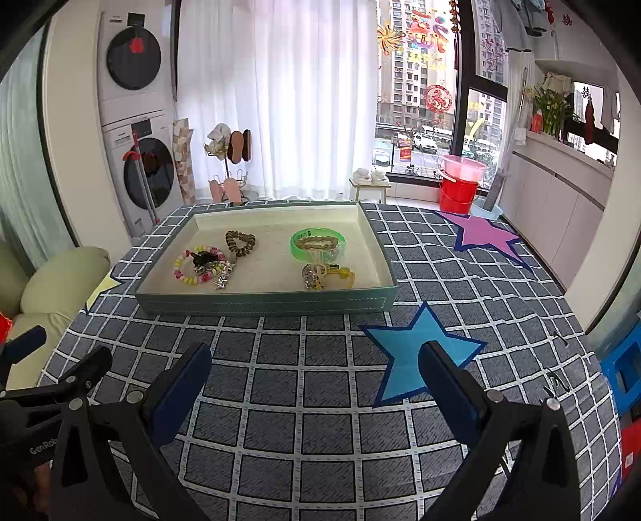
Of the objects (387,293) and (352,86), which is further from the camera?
(352,86)

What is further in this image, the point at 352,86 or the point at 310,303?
the point at 352,86

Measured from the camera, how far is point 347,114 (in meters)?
1.45

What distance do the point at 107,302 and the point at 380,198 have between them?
5.912ft

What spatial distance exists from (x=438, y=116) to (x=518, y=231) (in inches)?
43.50

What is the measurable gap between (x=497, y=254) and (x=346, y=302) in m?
0.30

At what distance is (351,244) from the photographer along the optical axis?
349 millimetres

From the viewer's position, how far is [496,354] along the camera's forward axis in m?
0.19

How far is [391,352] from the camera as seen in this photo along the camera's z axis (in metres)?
0.21

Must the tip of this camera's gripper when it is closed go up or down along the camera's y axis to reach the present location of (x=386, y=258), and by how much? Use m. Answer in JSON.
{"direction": "up", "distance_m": 0.053}

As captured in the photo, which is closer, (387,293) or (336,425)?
(336,425)

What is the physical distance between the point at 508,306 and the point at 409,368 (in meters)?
0.17

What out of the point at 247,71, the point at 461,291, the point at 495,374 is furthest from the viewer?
the point at 247,71

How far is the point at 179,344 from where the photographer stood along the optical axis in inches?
8.49

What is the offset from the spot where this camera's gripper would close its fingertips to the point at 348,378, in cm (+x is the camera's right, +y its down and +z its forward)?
(2.8, 5.1, 6.2)

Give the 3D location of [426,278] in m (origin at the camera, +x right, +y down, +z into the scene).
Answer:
(0.143, 0.006, 0.290)

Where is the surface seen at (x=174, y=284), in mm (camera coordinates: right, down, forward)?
(-179, 14, 279)

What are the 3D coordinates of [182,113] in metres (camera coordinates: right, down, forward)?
(-1.103, -1.343, 1.521)

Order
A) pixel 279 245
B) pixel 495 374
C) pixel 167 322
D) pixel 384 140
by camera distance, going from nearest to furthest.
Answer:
1. pixel 495 374
2. pixel 167 322
3. pixel 279 245
4. pixel 384 140

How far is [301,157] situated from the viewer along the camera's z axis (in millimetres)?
1694

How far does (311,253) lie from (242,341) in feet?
0.44

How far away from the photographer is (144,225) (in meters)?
1.29

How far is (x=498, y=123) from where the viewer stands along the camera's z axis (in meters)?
1.34

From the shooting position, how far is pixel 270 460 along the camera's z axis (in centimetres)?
13.6

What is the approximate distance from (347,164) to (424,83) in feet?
3.17

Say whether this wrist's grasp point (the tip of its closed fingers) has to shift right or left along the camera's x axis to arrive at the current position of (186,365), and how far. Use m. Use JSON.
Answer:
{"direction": "left", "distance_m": 0.046}

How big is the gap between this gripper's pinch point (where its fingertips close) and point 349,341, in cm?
10.1
